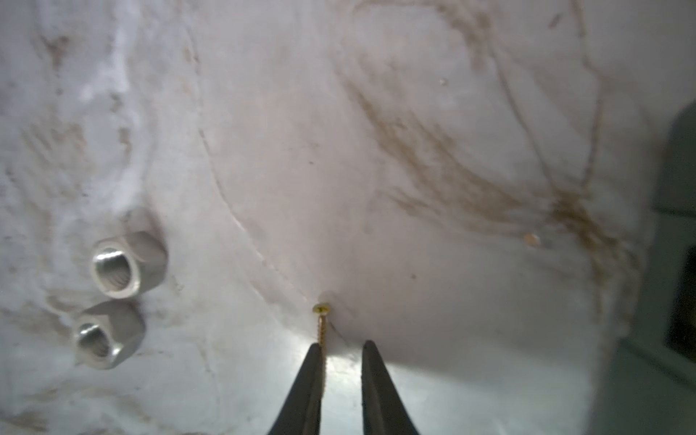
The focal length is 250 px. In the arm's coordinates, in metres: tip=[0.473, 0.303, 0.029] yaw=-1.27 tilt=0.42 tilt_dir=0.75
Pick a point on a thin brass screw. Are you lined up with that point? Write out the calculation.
Thin brass screw: at (322, 325)
Going straight down, the gripper lands at: (343, 347)
Offset right in the picture ≈ -0.008 m
Offset up in the picture ≈ 0.009 m
Picture right, in the arm's axes = (cos(yaw), sin(yaw)) = (cos(-1.27), sin(-1.27)) = (0.296, -0.955)
Picture up, in the arm's axes = (-sin(yaw), cos(yaw)) = (0.955, 0.296)
Move = offset right × picture right + offset up × picture up = -0.008 × (0.296, -0.955) + 0.009 × (0.955, 0.296) = (0.006, 0.010) m
Goal = tip + move = (0.473, 0.303) + (0.006, 0.010) = (0.479, 0.313) m
Length of the move = √(0.006² + 0.010²) = 0.012 m
Lined up (within 0.02 m)? 0.012 < 0.02, so yes
